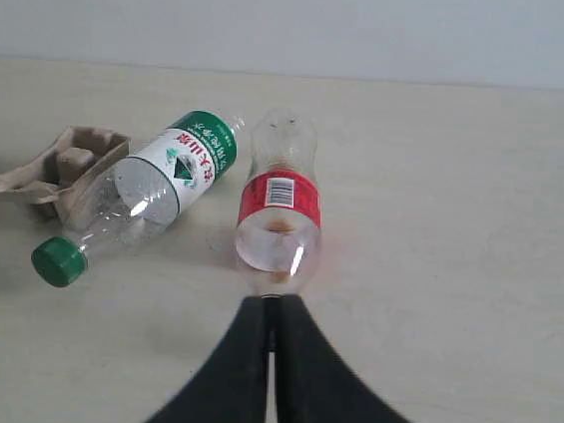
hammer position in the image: Not visible
red-label bottle pixel: [278, 205]
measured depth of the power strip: Not found
point-to-point distance the spot at [127, 214]–the green-label bottle at [158, 195]: 0.027 metres
